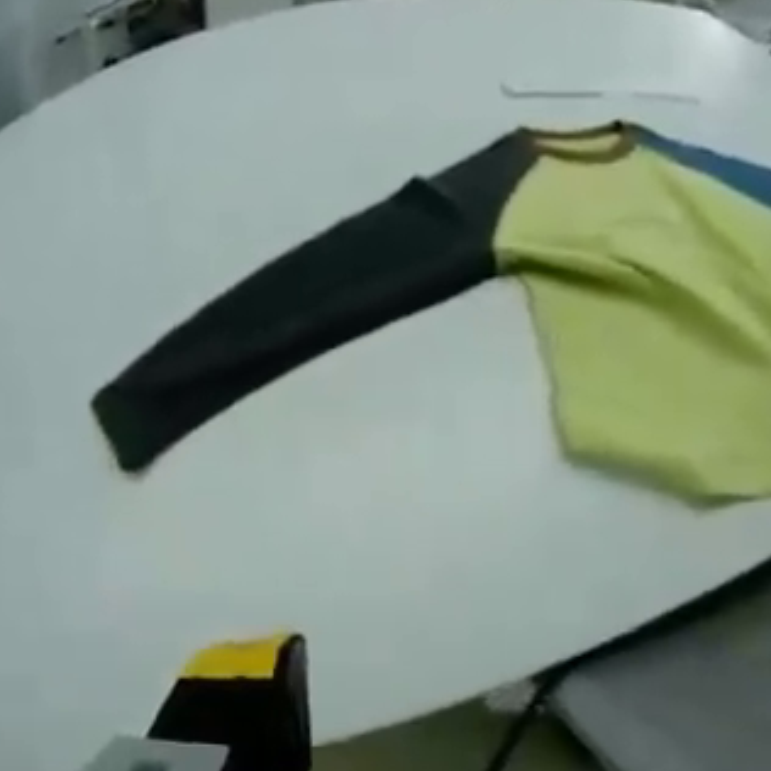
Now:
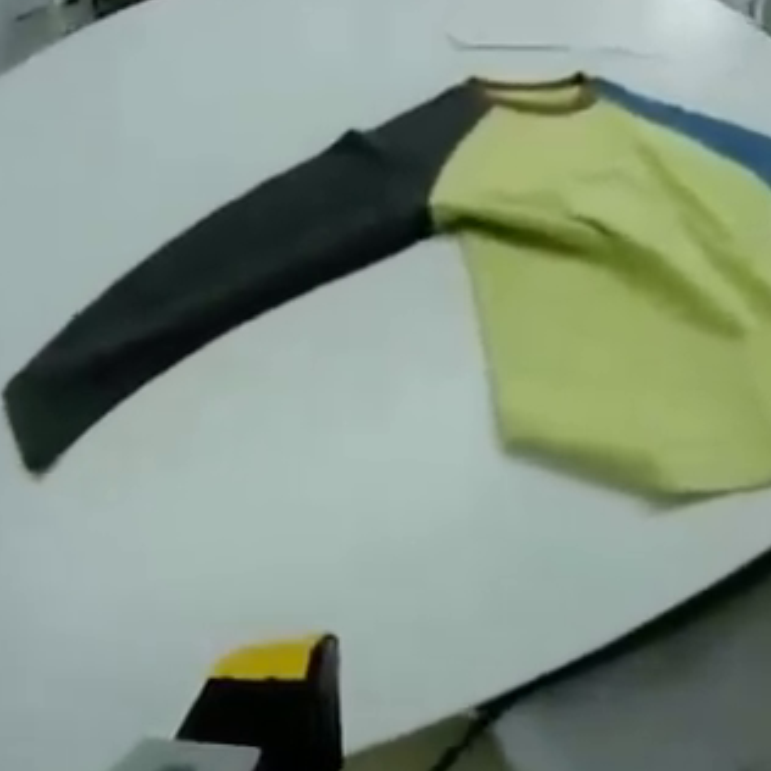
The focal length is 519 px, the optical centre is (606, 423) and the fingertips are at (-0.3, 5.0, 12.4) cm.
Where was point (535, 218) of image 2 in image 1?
[585, 260]
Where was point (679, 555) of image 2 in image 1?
[712, 549]
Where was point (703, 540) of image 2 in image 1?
[735, 537]
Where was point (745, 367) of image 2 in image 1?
out of view
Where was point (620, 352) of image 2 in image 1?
[663, 378]
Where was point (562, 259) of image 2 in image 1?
[609, 297]
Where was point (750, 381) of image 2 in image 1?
out of view
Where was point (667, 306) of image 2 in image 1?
[702, 337]
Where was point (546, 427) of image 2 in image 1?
[600, 442]
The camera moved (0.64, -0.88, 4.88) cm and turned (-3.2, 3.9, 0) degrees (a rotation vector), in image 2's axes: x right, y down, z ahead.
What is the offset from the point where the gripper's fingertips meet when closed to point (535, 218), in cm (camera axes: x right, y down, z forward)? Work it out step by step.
Same point in image 1: (585, 260)
Lens distortion: too large to triangulate
Depth ≈ 31.3 cm
Right of the camera ≈ -4.5 cm
Down from the camera ≈ -13.2 cm
From the fingertips = (right, down, depth) − fingertips = (-4.5, -13.2, 31.3) − (-0.3, 5.0, 12.4) = (-4.2, -18.2, 18.9) cm
Is that point where the fingertips would close? no
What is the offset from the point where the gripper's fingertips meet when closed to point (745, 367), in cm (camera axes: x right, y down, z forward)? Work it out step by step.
Same point in image 1: out of view, so can't triangulate
Depth ≈ 32.1 cm
Right of the camera ≈ 8.9 cm
Down from the camera ≈ -3.6 cm
From the fingertips = (right, down, depth) − fingertips = (8.9, -3.6, 32.1) − (-0.3, 5.0, 12.4) = (9.2, -8.6, 19.7) cm
Is that point where the fingertips would close? no
